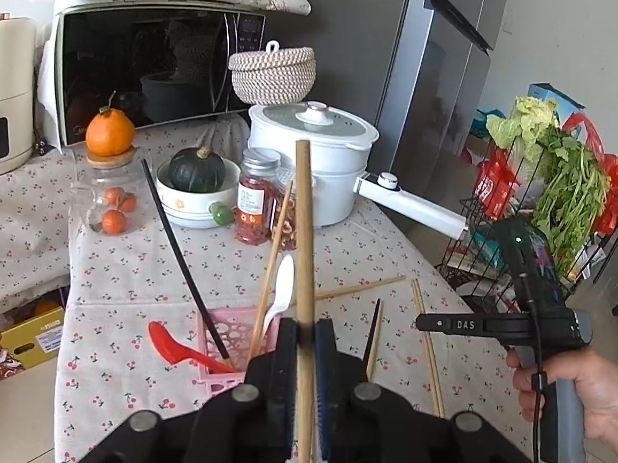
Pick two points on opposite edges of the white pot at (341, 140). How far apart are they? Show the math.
Physical size ≈ 19.4 cm
Edge pixels: (251, 123), (370, 150)
Apparent size = √((370 − 251)² + (150 − 123)²) = 122 px
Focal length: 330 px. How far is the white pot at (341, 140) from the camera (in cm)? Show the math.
Distance from the camera = focal length × physical size / apparent size = 330 × 19.4 / 122 = 52.5 cm
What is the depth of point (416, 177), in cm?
97.1
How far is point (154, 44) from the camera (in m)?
0.47
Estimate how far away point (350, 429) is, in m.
0.07
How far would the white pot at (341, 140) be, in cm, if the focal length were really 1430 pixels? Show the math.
Distance from the camera = focal length × physical size / apparent size = 1430 × 19.4 / 122 = 227.4 cm
